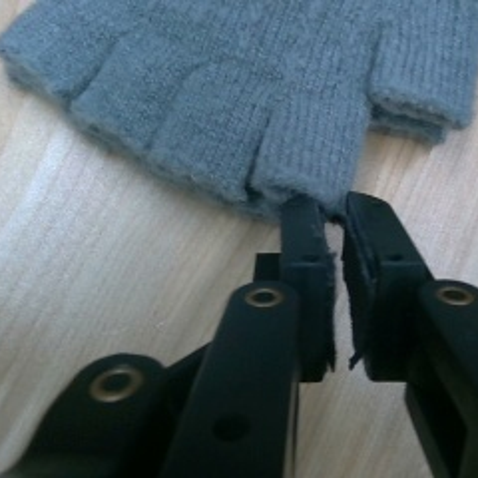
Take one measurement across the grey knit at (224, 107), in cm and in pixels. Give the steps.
Real span ≈ 10.9 cm
Endpoints: (66, 107), (471, 107)
Span in pixels = 471 - 66 = 405 px
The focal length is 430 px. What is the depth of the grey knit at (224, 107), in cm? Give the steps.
Distance = focal length * real span / span in pixels = 430 * 10.9 / 405 = 11.6 cm
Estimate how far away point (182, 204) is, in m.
0.117
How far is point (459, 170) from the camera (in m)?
0.129
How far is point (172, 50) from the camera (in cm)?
11.6
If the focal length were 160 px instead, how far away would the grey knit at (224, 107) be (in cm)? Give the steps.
Distance = focal length * real span / span in pixels = 160 * 10.9 / 405 = 4.3 cm
